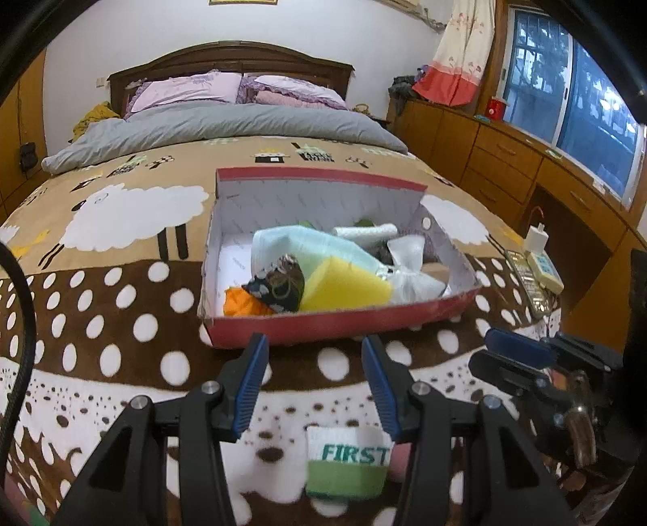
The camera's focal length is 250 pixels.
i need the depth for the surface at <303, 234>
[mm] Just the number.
228
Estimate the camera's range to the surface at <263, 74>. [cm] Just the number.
148.1
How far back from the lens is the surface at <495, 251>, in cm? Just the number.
40.1
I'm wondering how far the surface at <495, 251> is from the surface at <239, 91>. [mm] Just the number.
1562
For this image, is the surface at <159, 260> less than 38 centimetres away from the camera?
yes
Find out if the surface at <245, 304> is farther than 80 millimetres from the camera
yes
